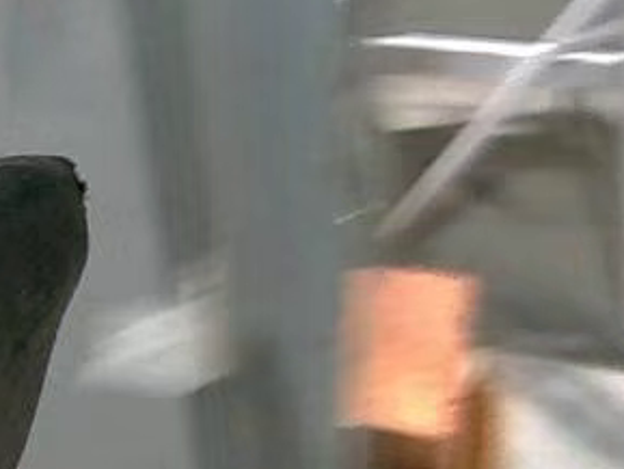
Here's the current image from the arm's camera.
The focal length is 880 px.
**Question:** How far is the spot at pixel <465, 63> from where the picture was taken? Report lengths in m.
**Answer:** The camera is 0.88 meters from the spot at pixel <465, 63>.

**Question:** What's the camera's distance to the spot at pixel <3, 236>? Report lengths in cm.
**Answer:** I'd estimate 8 centimeters.

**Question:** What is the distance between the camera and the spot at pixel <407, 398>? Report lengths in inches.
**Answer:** The spot at pixel <407, 398> sits about 32 inches away.

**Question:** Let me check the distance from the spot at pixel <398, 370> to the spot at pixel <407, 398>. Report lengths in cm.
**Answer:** Somewhere around 3 centimeters.

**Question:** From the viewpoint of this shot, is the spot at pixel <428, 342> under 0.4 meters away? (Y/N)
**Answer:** N

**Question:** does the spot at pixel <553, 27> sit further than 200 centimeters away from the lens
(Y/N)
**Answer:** N

